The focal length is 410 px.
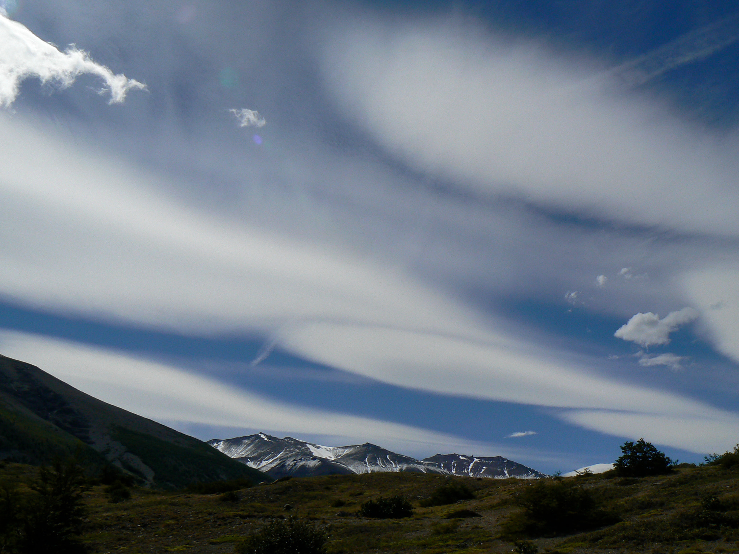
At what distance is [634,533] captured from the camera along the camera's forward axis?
17.5 m

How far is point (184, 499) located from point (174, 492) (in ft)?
70.1

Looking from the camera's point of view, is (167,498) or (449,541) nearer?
(449,541)

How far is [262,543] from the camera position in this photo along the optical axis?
53.4ft

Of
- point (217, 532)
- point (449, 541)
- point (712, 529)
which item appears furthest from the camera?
point (217, 532)

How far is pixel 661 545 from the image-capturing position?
15852 mm

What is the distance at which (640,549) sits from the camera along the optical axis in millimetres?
15930

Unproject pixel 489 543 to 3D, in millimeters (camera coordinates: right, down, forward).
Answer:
(5803, 12849, 19797)

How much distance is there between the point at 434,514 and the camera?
3002cm

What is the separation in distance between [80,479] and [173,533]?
6410 millimetres

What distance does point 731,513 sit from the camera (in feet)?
58.2

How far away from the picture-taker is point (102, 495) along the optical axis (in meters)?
40.7

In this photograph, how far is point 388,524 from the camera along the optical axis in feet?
85.9

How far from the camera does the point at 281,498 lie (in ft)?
132

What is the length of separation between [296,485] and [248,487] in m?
7.99

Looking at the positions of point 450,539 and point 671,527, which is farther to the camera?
point 450,539

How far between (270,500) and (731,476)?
1417 inches

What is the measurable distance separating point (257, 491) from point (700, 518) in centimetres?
3556

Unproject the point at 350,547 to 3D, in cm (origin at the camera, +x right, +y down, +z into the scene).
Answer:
(-94, 1323, 2006)

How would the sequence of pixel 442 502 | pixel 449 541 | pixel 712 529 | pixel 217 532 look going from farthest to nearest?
pixel 442 502, pixel 217 532, pixel 449 541, pixel 712 529

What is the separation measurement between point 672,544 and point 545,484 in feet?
30.0

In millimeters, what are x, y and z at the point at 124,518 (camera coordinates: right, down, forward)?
(-16236, 15997, 27188)

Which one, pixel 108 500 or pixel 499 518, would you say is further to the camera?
pixel 108 500
